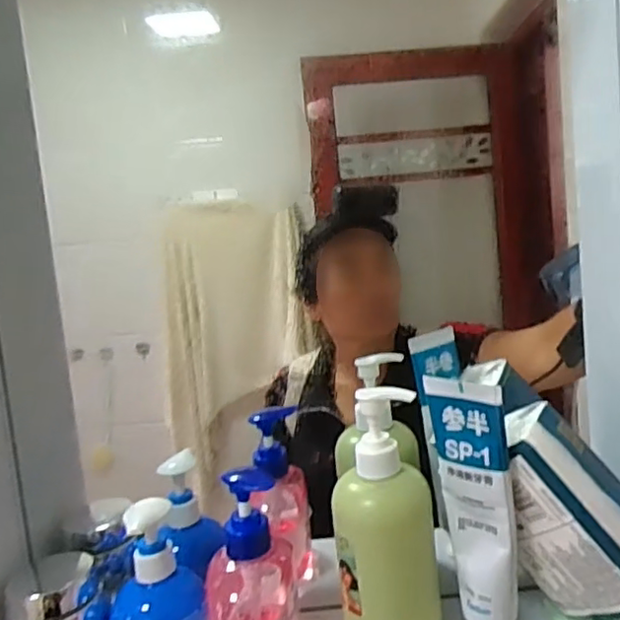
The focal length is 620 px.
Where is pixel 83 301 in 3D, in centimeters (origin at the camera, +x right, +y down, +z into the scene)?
(-66.8, -4.0, 194.8)

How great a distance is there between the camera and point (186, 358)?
2058mm

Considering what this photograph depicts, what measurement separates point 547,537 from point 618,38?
36.0 centimetres

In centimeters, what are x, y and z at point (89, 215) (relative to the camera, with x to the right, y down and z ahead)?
(-65.4, -30.0, 193.4)

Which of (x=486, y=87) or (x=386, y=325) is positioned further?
(x=486, y=87)

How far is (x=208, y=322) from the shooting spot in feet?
6.83

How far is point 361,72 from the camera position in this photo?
1742mm

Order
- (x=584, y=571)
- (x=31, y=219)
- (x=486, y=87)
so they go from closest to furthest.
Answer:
(x=584, y=571) → (x=31, y=219) → (x=486, y=87)

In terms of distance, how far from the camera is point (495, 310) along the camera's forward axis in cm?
211.2

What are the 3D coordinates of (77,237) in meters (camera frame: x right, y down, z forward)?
(-0.679, -0.231, 1.914)

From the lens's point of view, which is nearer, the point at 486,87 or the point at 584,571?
the point at 584,571

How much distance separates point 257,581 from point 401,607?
10.2cm

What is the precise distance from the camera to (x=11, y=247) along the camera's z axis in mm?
518

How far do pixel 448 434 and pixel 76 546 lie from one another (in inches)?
13.04

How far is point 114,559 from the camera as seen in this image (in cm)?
55.9

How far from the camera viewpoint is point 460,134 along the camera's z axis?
1.85 meters

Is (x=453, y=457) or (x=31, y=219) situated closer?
(x=453, y=457)

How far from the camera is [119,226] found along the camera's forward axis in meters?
2.04

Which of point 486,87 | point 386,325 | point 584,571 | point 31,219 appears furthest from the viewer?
point 486,87

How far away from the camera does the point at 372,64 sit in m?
1.74

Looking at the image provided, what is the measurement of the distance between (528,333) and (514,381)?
37.0cm

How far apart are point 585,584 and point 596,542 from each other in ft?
0.12

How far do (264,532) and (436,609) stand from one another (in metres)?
0.14
